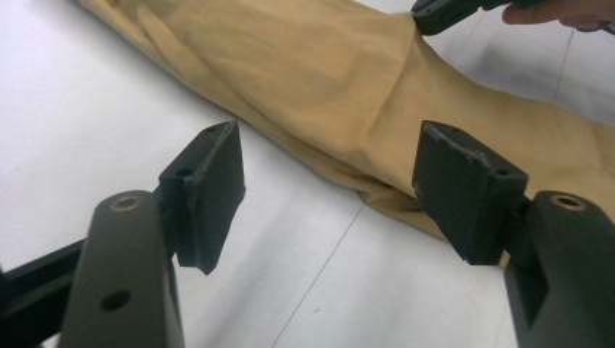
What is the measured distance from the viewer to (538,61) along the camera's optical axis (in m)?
0.31

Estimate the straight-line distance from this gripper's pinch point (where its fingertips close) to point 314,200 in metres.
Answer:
0.07

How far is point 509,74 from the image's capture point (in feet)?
0.93

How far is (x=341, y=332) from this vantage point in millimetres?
144

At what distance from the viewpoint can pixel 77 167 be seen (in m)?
0.16

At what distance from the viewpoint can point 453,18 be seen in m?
0.23

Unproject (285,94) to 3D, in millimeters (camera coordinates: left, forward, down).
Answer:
(13, 179, -45)

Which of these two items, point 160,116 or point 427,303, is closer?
point 427,303

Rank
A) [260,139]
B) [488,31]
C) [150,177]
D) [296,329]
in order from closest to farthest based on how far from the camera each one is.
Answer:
1. [296,329]
2. [150,177]
3. [260,139]
4. [488,31]

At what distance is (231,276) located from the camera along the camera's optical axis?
0.481 ft

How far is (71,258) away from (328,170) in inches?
5.16

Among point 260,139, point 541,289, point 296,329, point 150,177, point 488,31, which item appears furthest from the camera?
point 488,31

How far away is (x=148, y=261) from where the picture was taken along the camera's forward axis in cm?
5.9

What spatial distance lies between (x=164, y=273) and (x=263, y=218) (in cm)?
10.8

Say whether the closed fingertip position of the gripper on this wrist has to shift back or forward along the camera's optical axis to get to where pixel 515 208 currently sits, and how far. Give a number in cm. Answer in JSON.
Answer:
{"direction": "back", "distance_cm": 2.9}

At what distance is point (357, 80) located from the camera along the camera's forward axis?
194 millimetres

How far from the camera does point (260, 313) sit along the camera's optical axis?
0.14m

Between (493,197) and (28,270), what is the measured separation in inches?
4.16

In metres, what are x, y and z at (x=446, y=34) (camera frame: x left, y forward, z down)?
(-0.132, 0.298, -0.134)

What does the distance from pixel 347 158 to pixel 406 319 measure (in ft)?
0.28

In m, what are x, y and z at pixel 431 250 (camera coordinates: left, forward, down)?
(-0.070, 0.177, 0.043)

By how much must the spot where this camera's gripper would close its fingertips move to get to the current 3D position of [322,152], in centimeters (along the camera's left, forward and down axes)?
(-0.4, 7.4, -0.8)

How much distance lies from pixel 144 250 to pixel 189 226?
1.7 cm

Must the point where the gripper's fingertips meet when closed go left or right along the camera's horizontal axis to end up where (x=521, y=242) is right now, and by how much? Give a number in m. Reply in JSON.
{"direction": "right", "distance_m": 0.046}

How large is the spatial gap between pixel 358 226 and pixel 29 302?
14.1 cm

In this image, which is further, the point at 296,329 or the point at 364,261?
the point at 364,261

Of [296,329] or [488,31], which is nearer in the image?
[296,329]
